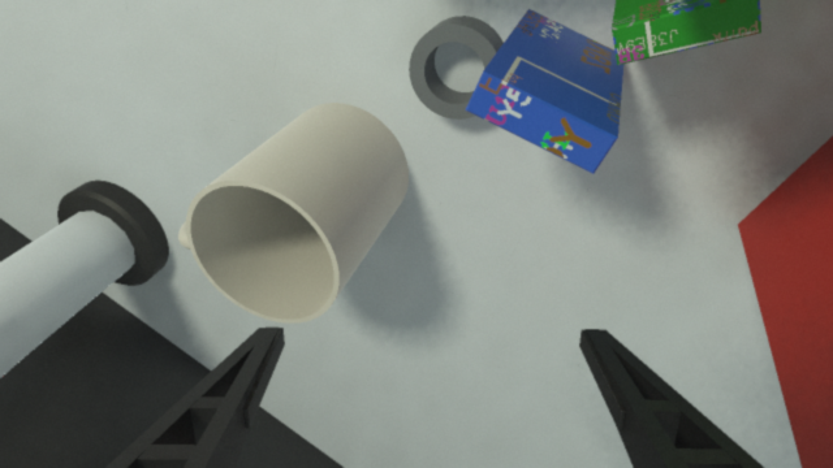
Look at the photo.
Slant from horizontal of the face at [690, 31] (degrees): 0 deg
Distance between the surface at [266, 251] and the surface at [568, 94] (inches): 8.0 in
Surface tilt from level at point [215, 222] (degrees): 90 deg
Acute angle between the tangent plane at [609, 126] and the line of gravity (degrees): 1 deg
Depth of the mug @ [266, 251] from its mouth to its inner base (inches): 4.0 in
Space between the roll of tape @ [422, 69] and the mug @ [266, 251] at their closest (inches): 1.5 in
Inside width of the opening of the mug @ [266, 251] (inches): 3.1 in
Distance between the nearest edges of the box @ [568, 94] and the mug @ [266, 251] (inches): 3.6 in
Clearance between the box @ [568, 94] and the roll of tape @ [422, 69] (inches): 0.2 in
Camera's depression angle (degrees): 52 deg
